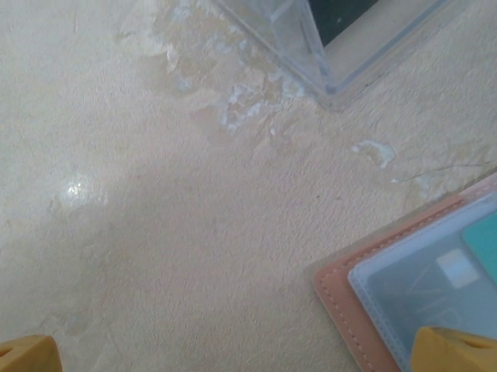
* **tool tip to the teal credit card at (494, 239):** 9 cm.
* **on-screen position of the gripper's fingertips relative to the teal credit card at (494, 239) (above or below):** Below.
